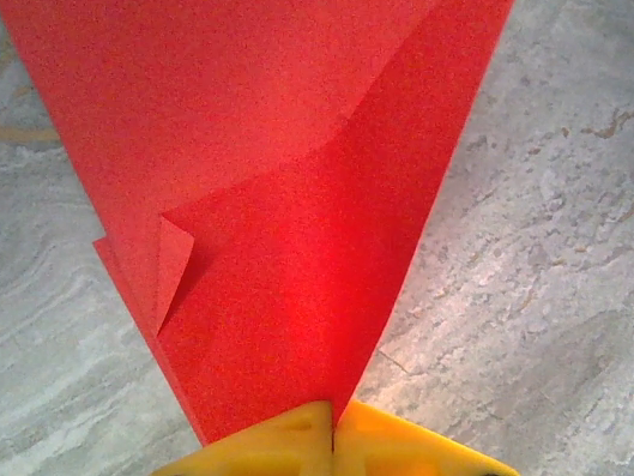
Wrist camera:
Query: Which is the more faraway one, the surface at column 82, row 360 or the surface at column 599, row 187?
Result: the surface at column 599, row 187
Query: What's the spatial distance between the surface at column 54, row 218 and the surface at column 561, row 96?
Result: around 11.3 centimetres
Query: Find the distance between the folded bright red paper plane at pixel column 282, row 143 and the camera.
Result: around 9.5 centimetres
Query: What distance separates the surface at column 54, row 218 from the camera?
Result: around 8.9 centimetres
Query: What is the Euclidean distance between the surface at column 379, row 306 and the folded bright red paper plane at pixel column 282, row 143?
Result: around 4.0 centimetres
